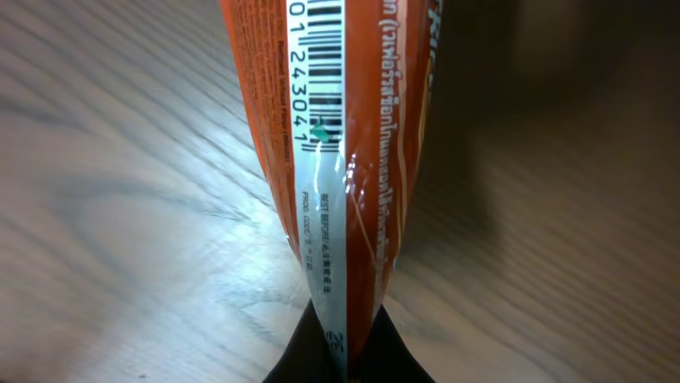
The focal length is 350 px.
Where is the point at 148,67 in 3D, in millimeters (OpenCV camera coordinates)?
(-77, -50, 139)

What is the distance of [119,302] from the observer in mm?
186

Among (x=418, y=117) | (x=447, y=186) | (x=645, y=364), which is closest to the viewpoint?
(x=418, y=117)

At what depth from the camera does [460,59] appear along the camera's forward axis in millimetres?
125

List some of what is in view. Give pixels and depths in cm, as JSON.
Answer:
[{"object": "barcode", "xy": [317, 64], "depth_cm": 5.5}]

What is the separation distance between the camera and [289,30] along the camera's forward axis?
0.06m

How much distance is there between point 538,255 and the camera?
0.15m

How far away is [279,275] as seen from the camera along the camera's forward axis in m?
0.17

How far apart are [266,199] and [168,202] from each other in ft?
0.16

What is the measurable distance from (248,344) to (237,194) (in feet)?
0.29

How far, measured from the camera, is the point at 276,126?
0.06 meters

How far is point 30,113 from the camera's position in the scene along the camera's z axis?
152 millimetres

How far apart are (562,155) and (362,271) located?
113mm

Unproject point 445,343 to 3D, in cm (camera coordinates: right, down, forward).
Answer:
(5.4, 7.7, 17.2)

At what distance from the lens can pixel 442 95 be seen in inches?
5.13

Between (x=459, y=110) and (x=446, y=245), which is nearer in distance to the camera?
(x=459, y=110)

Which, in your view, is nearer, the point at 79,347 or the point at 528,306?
the point at 528,306

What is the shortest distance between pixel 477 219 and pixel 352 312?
0.10 meters
